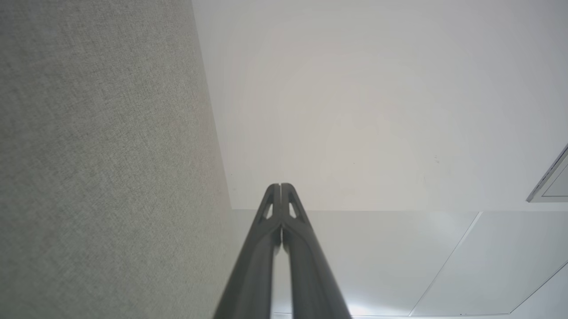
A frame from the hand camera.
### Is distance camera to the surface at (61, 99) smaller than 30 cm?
Yes

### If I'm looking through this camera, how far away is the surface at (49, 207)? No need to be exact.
0.13 m

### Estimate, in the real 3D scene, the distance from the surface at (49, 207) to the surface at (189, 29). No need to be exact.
0.29 m

